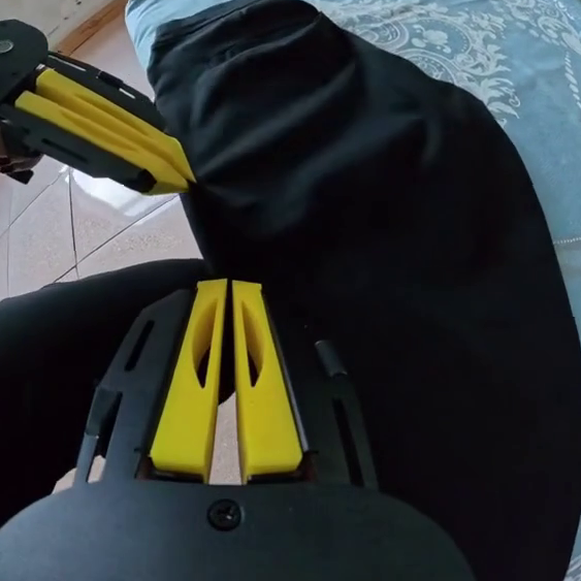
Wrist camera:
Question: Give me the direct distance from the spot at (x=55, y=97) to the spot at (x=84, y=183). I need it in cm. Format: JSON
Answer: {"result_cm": 113.8}

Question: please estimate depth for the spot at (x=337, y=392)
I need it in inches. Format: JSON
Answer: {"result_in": 3.1}

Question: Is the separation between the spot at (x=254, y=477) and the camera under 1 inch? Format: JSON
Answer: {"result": false}

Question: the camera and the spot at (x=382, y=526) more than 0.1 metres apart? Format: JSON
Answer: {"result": false}

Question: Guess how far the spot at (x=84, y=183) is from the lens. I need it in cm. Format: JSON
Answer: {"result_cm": 92.8}

